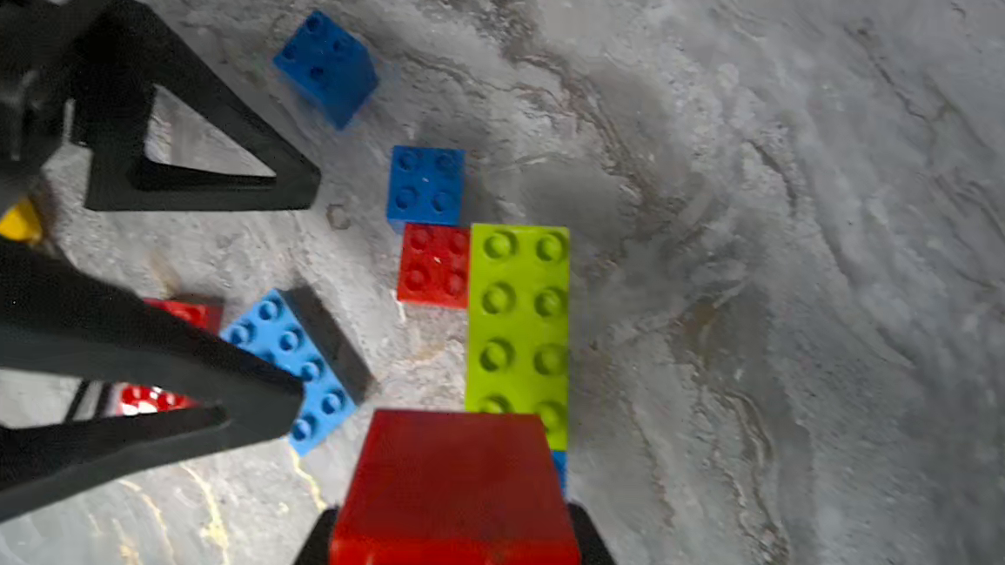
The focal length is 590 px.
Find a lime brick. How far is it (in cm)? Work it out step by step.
Location: (520, 258)
Endpoints: (468, 337), (568, 338)
Size in the image = √((568 - 468)² + (338 - 337)²) = 100 px
True size ≈ 3.1 cm
Distance from the camera = focal length × true size / size in the image = 590 × 3.1 / 100 = 18.3 cm
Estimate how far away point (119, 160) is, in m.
0.193
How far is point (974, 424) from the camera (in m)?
0.259
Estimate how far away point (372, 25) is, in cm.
31.1
